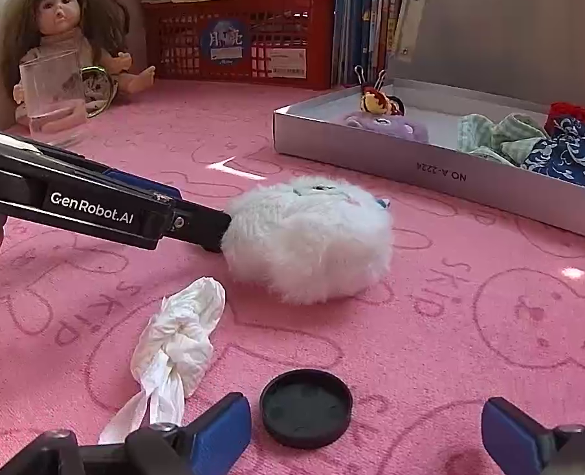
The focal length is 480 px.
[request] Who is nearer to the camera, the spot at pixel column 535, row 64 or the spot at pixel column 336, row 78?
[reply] the spot at pixel column 535, row 64
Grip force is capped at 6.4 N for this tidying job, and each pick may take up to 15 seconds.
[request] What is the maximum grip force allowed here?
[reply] 6.4 N
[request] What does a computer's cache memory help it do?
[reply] Access frequently used data faster
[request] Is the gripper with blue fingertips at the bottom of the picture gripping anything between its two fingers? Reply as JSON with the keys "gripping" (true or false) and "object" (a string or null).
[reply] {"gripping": false, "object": null}
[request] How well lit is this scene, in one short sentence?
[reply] The scene is brightly lit, with a few small patches of strong light on the pink surface.
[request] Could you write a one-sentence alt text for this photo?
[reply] Robotic grippers work over a pink patterned surface scattered with a fluffy white object, a crumpled tissue and a round black item, with a doll and a shallow box behind.
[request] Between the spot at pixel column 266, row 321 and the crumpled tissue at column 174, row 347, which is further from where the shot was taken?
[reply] the spot at pixel column 266, row 321
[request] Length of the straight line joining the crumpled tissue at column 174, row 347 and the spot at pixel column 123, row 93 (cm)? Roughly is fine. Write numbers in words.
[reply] fifty-six centimetres
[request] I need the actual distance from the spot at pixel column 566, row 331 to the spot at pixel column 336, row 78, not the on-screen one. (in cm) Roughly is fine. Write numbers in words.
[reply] fifty-three centimetres
